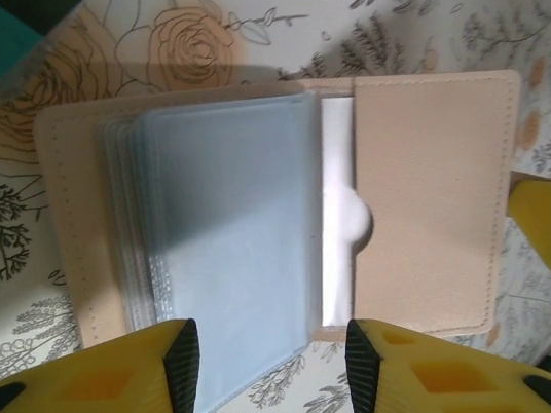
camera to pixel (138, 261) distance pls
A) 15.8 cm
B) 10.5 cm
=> B
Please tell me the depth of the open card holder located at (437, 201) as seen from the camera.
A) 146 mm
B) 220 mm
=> A
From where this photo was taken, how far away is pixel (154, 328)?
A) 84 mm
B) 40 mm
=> A
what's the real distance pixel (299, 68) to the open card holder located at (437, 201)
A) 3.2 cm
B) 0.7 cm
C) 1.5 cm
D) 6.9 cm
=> D
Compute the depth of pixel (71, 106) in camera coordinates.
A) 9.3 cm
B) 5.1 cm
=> A
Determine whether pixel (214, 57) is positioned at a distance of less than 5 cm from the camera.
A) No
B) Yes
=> A
